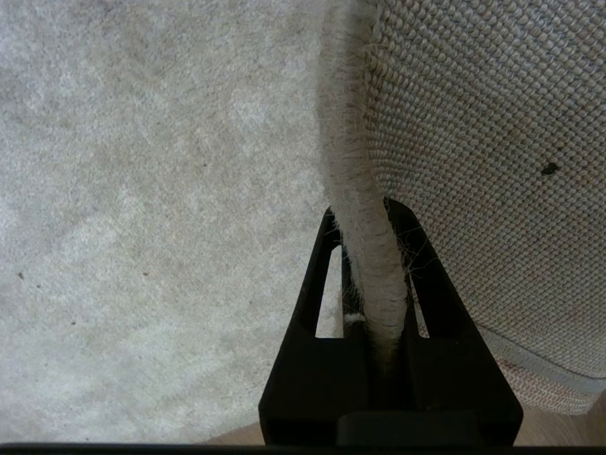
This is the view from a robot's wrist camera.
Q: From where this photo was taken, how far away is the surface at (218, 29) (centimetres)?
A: About 22.7 centimetres
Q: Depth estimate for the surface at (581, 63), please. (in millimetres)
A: About 174 millimetres
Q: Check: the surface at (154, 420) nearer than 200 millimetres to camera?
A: No
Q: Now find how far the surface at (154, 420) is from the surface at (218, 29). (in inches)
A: About 14.4 inches
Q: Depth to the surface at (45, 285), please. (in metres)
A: About 0.326 metres
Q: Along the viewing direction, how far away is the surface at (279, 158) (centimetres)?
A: About 26.4 centimetres
